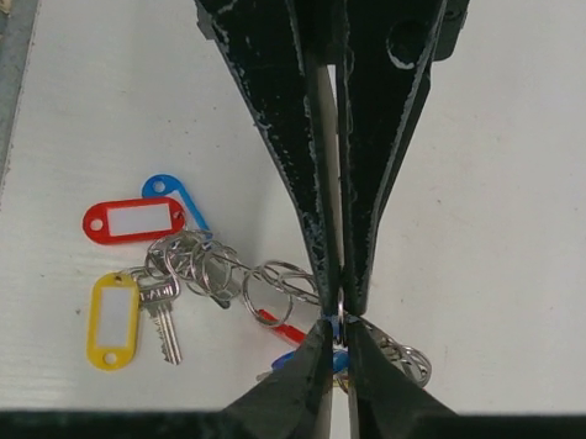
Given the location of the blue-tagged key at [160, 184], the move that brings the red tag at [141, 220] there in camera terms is 8mm to the right, 20mm up and 7mm forward.
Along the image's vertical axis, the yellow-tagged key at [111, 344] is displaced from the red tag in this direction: down.
